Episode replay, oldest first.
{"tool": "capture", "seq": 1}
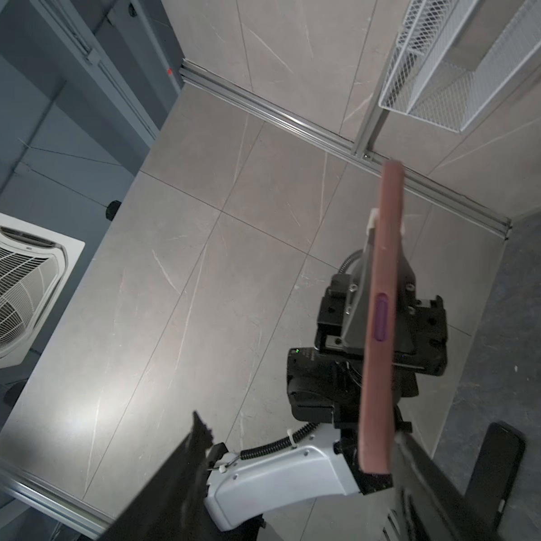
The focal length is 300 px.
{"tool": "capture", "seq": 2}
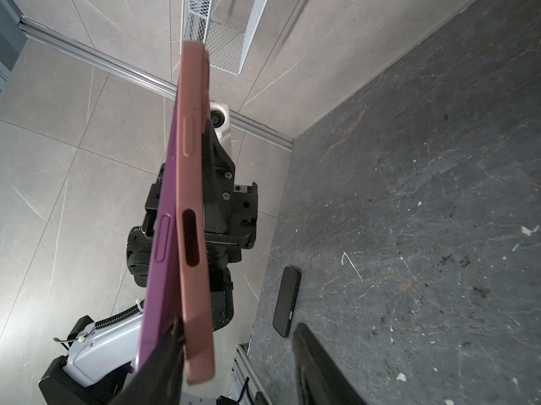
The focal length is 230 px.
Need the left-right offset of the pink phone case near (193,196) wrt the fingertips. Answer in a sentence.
The side-to-side move that centers the gripper on the pink phone case near (193,196) is 17 mm left.
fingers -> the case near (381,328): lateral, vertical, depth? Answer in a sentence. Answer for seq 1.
The displacement from the fingertips to the case near (381,328) in the end-effector frame is 36 mm right, 11 mm up and 40 mm forward.
